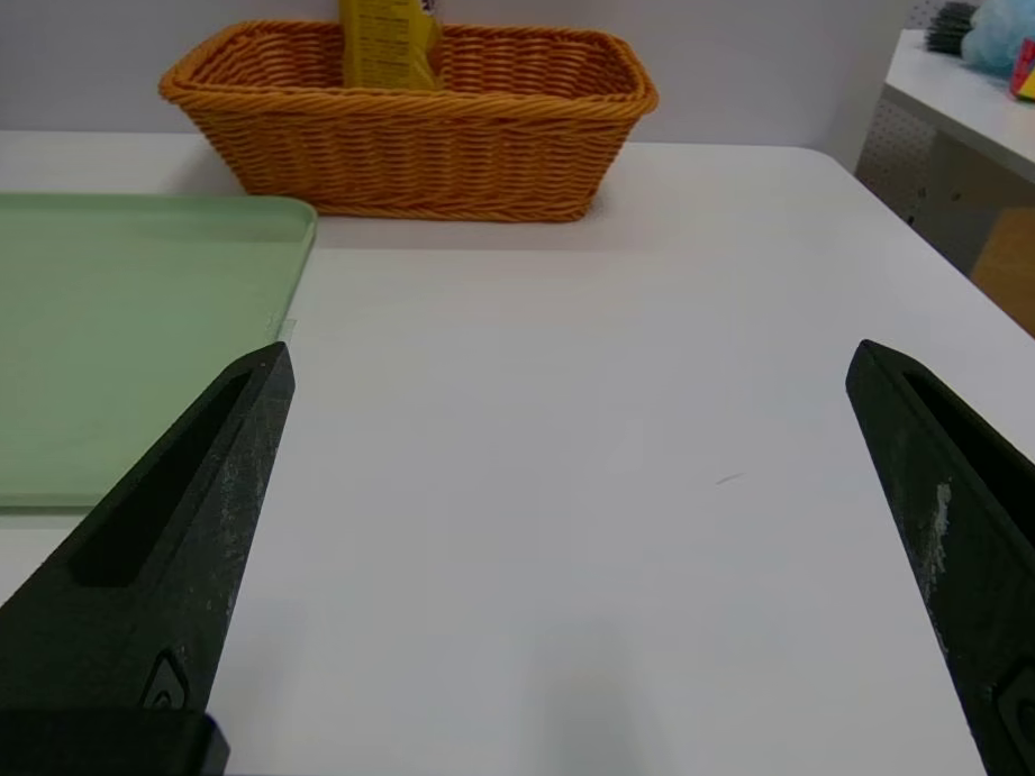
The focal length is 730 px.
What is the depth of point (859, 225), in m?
0.50
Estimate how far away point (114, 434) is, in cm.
30.3
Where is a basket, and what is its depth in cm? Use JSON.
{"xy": [491, 148], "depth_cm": 43.3}
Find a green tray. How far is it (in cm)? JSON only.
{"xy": [11, 326], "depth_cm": 36.3}
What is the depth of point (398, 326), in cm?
38.1
